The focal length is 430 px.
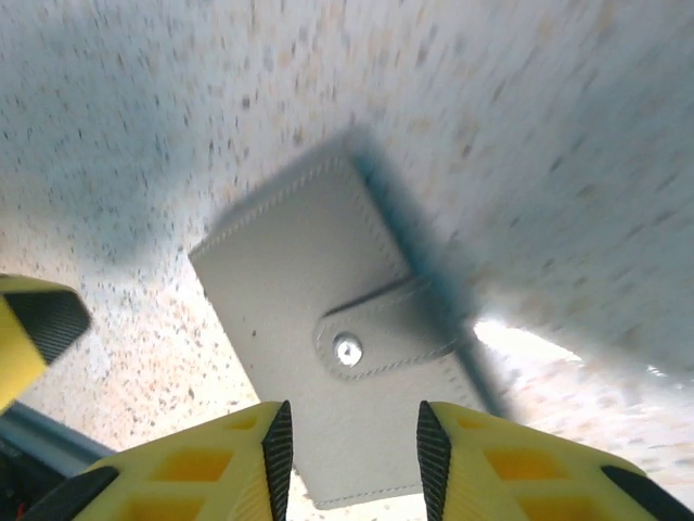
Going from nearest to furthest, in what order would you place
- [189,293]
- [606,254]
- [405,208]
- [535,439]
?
[535,439]
[606,254]
[405,208]
[189,293]

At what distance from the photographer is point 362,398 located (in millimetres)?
132

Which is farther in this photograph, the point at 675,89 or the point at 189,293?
the point at 189,293

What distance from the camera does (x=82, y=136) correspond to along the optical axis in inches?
7.66

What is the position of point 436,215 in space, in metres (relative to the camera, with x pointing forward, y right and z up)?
(0.119, 0.025, 0.014)

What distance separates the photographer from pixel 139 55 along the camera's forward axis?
16.3 cm

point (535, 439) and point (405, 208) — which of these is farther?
point (405, 208)

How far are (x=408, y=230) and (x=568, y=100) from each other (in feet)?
0.169

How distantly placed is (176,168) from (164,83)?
32 millimetres

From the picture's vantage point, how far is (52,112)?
0.202 metres

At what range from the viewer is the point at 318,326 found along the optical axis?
13.3 cm

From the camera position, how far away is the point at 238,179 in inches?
6.02

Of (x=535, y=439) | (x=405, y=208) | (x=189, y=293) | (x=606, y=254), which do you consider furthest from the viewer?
(x=189, y=293)

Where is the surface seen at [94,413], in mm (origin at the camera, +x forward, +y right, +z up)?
(264, -159, -93)

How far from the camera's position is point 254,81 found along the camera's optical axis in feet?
0.455

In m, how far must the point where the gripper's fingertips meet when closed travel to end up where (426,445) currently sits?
0.016

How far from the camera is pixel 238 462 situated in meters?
0.066

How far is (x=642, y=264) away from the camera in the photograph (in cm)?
9.7

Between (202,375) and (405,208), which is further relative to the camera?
(202,375)

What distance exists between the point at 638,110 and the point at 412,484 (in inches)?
4.69

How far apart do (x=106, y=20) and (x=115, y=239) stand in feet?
0.307

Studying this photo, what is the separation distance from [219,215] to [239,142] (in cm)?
3.0

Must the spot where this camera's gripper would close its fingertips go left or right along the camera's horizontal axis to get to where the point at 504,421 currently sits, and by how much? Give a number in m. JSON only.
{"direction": "right", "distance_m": 0.027}

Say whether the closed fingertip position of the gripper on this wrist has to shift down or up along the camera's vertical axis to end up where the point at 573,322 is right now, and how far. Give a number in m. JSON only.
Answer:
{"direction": "up", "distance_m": 0.020}

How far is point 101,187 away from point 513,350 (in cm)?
19.0

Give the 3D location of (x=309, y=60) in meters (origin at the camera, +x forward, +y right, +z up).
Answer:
(0.127, -0.012, 0.061)

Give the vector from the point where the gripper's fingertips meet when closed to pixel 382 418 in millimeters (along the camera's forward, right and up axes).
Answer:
(38, 9, -13)
